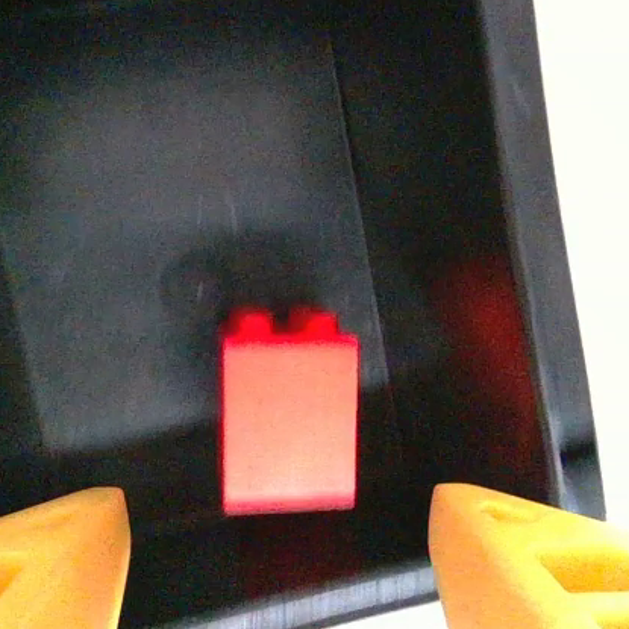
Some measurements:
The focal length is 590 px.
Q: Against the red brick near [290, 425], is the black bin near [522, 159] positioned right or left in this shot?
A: right
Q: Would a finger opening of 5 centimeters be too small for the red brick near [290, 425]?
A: nope
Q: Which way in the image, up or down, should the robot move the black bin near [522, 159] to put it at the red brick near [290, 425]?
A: down
